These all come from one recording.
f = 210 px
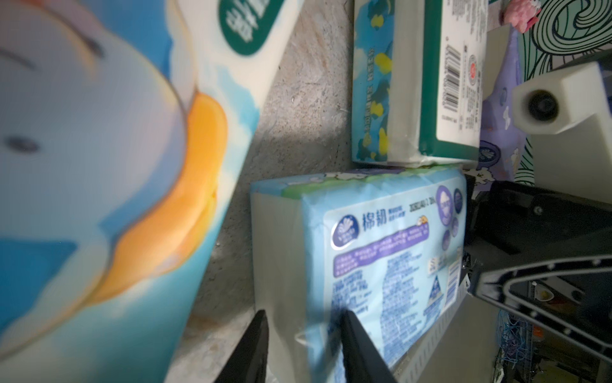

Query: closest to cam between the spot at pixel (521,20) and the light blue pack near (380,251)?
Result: The light blue pack near (380,251)
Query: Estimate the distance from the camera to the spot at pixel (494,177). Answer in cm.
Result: About 23.7 cm
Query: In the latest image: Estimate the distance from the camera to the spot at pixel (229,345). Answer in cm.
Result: About 11.6 cm
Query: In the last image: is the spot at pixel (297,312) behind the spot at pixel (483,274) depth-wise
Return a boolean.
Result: False
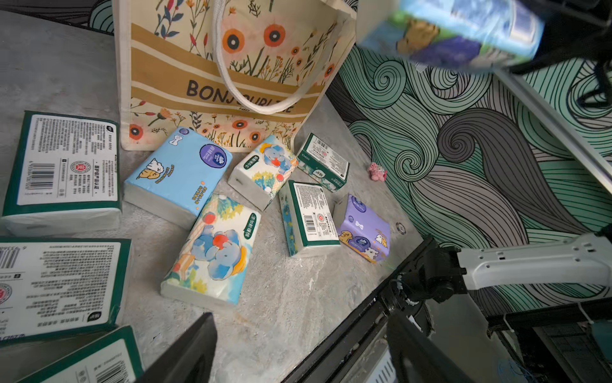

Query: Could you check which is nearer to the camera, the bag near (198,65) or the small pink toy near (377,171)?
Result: The bag
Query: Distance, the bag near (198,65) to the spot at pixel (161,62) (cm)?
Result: About 4.4 cm
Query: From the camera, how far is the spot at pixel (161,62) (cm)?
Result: About 27.8 cm
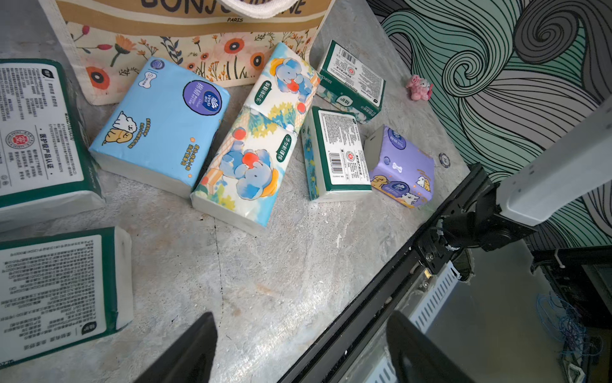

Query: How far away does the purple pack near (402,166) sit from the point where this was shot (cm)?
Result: About 39.4 cm
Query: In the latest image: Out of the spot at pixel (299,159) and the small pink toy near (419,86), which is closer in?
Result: The spot at pixel (299,159)
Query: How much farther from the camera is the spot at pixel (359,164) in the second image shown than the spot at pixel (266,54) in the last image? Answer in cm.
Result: 39.8 cm
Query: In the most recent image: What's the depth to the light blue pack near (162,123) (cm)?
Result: About 24.5 cm
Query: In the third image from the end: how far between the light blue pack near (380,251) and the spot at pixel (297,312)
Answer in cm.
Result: About 4.4 cm
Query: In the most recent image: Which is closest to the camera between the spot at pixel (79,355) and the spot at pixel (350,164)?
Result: The spot at pixel (79,355)
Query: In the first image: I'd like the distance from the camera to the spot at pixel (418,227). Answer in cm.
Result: About 11.4 cm
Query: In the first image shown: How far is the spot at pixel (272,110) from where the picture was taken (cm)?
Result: About 12.0 cm
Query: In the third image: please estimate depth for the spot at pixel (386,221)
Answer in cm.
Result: About 42.3 cm
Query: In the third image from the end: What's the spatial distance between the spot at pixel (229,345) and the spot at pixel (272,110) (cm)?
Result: About 12.2 cm
